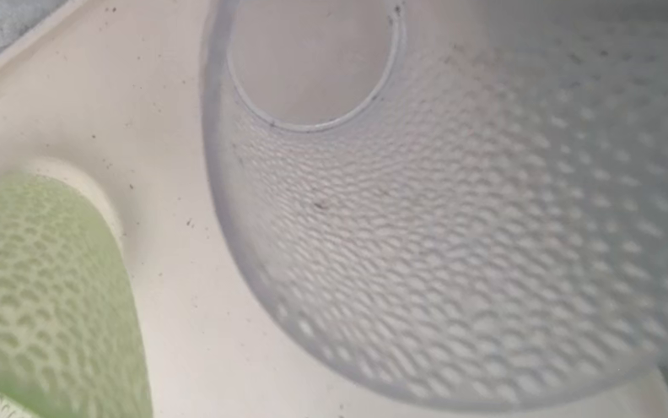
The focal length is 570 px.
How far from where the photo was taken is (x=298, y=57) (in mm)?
163

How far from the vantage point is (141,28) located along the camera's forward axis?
14.8cm

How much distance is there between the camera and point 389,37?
0.550 feet

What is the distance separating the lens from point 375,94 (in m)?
0.171

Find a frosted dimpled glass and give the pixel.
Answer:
[520, 63]

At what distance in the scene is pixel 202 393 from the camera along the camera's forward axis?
19.1 cm

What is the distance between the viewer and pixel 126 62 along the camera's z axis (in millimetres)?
150

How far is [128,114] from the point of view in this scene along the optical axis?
6.08 inches
